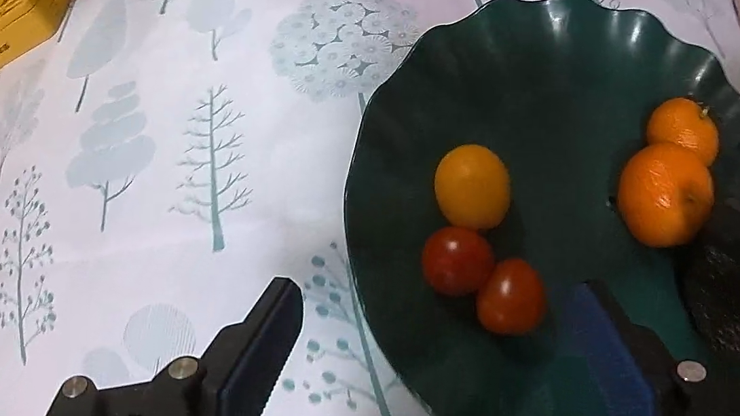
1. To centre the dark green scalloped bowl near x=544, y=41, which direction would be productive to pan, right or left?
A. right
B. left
A
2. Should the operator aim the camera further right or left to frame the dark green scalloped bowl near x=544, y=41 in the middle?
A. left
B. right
B
